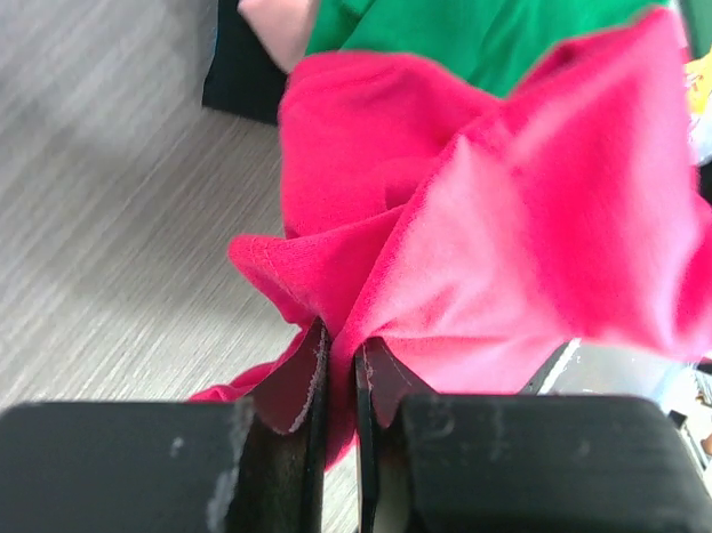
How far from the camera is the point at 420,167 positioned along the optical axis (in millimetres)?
161

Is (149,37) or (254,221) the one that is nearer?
(149,37)

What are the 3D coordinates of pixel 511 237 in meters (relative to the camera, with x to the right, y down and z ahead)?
(0.049, -0.009, 0.140)

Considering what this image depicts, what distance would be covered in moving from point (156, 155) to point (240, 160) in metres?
0.048

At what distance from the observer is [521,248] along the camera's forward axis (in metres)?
0.142

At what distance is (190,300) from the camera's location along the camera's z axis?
0.276 metres

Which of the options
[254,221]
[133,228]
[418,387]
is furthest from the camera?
[254,221]

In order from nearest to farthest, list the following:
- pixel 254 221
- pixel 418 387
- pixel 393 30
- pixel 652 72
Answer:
pixel 418 387 → pixel 652 72 → pixel 393 30 → pixel 254 221

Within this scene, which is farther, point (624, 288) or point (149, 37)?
point (149, 37)

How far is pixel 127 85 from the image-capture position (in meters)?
0.229

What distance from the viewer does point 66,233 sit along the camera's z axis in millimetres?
231

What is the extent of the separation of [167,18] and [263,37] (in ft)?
0.206

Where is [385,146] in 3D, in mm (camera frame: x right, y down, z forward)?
(11, -46, 171)

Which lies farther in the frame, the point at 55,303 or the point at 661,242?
the point at 55,303

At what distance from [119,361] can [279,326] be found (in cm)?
10.2

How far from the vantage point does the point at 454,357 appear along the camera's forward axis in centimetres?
15.6

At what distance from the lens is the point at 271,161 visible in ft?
0.921

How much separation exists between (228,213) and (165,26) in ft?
0.343

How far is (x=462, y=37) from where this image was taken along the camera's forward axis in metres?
0.224

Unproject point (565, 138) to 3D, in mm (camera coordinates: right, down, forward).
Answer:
(61, -37, 130)

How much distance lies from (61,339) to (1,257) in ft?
0.172

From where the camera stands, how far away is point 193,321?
281 mm

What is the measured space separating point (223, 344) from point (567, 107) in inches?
9.64
